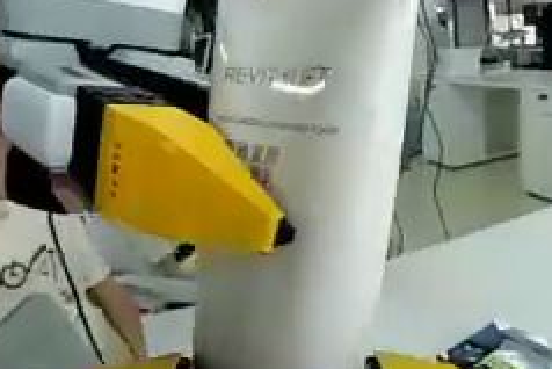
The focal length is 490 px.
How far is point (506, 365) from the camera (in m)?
0.415
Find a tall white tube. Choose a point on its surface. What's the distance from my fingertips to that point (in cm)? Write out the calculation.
Where the fingertips would meet: at (321, 343), depth: about 12.8 cm
Tall white tube: at (311, 77), depth: about 9.2 cm
Ahead = object depth - fingertip depth = 9.2 - 12.8 = -3.6 cm
Right of the fingertips: about -0.5 cm
Down from the fingertips: about -6.8 cm
Distance = sqrt(ahead^2 + right^2 + down^2) = sqrt((-3.6)^2 + (-0.5)^2 + (-6.8)^2) = 7.7 cm
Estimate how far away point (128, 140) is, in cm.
10.3
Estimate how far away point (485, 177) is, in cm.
344.4
